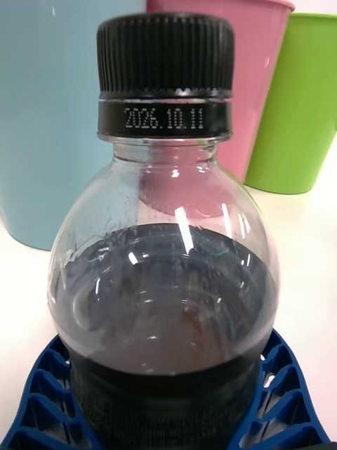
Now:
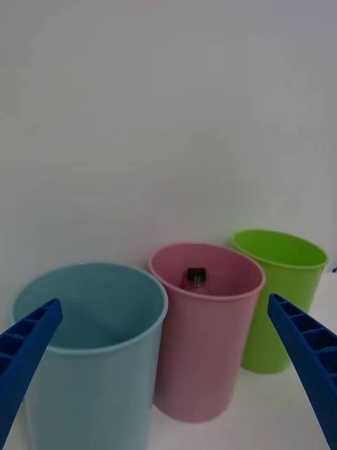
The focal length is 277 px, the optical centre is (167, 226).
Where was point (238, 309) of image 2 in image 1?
[256, 26]
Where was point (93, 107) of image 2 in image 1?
out of view
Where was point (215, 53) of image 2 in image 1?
out of view
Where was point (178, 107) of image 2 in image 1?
out of view
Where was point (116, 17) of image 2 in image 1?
out of view
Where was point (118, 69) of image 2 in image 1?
out of view
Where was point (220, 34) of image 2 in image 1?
out of view
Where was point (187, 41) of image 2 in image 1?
out of view
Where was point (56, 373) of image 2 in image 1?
out of view
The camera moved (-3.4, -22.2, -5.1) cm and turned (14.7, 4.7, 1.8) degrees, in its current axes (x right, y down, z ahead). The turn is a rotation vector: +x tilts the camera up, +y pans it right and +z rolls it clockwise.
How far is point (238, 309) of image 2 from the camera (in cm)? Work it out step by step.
In image 1: (256, 26)
Lens distortion: small
With the camera's turn undone = (256, 26) rotated by (-14.7, -4.7, -1.8) degrees = (217, 120)
Disparity in y = 120 - 309 = -189 px
Pixels from centre = 120 - 226 = -106 px
Depth = (focal length * move down - pixels from centre * move ahead) / disparity = (277 * (-22.2) - (-106) * (-5.1)) / (-189) = (-6149.4 - 540.6) / (-189) = -6690 / (-189) = 35.4 cm
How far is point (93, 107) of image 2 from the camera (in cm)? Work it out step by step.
In image 1: out of view, so can't triangulate
Depth by eye ≈ 33.6 cm
